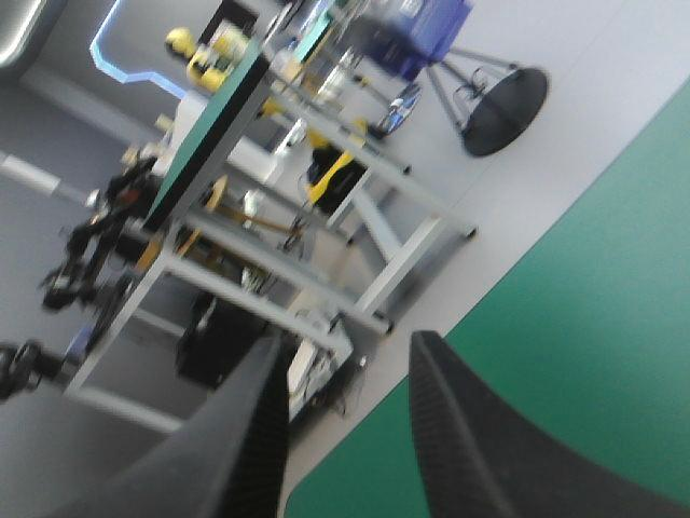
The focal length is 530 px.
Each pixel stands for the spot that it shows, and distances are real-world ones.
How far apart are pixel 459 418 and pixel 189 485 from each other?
40 millimetres

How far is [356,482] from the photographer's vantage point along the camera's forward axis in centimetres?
58.5

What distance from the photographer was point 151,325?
3.36m

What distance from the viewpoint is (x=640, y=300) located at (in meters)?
0.43

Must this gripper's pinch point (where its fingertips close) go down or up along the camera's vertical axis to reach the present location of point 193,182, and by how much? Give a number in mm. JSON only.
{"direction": "up", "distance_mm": 261}

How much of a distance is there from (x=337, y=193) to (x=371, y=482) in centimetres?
372.8

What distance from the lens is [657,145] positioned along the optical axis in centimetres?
51.5

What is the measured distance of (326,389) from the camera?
3064 millimetres

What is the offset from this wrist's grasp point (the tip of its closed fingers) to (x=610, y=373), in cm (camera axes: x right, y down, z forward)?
(20.8, 7.8, 29.8)

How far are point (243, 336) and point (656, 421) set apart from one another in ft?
9.08

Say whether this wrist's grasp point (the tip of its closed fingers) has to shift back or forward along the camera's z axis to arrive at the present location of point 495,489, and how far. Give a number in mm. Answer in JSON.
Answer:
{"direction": "back", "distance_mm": 58}

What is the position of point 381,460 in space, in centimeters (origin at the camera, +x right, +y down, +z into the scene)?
(4.3, 24.3, 57.3)

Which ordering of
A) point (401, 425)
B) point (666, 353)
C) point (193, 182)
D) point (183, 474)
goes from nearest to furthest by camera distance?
point (183, 474)
point (666, 353)
point (401, 425)
point (193, 182)

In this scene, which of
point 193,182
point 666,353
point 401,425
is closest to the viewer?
point 666,353

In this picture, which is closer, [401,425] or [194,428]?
[194,428]

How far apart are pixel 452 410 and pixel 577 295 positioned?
450mm

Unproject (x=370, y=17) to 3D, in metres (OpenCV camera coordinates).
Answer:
(0.171, -1.246, 3.109)

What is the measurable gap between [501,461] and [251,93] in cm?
240.8

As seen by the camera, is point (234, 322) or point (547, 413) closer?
point (547, 413)

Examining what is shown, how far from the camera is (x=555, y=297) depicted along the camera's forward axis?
19.92 inches

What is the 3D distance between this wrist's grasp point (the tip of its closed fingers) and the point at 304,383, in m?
3.01

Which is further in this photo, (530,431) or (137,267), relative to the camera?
(137,267)

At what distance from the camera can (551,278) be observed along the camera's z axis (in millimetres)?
525

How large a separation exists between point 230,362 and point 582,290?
2762mm

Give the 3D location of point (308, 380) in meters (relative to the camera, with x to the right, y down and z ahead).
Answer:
(-0.180, 0.832, 3.000)

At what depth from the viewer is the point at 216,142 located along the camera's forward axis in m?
2.40

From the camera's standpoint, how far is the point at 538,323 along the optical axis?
0.51 meters
